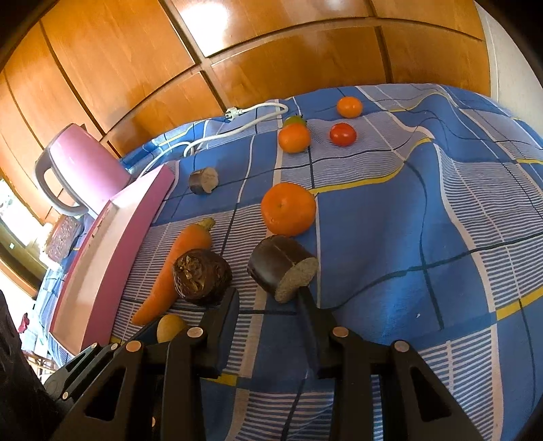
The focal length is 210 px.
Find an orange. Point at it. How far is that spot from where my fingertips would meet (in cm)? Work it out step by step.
Where the fingertips would meet: pixel (269, 293), depth ≈ 12.9 cm
Orange: pixel (287, 206), depth ≈ 14.0 cm
Forward = object depth - fingertip depth = 14.0 - 12.9 = 1.1 cm
Right of the fingertips ≈ 1.2 cm
Down from the fingertips ≈ -5.7 cm
Total distance = sqrt(forward^2 + right^2 + down^2) = sqrt(1.1^2 + 1.2^2 + (-5.7)^2) = 5.9 cm
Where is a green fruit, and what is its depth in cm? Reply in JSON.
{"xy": [293, 120], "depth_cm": 23.6}
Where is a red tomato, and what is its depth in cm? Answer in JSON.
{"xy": [342, 133], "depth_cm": 20.0}
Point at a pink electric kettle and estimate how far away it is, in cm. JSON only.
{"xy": [93, 175], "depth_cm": 31.9}
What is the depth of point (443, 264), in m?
0.094
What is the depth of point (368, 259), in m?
0.121
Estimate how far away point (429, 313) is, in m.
0.083
